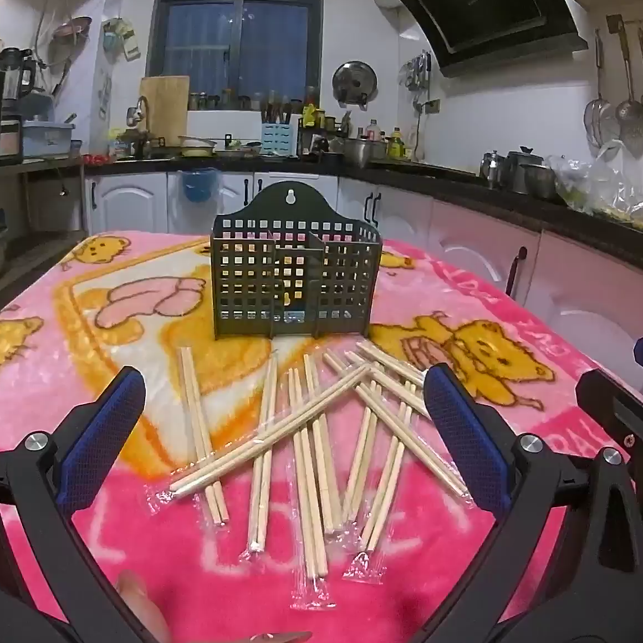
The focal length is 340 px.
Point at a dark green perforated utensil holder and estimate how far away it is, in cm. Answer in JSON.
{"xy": [293, 268], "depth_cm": 35.5}
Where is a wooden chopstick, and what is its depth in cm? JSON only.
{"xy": [213, 470], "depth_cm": 18.4}
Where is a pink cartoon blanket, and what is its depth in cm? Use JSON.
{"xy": [129, 297], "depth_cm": 44.0}
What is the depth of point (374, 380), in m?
0.290
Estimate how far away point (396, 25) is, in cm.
179.9
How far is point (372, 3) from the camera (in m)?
1.741
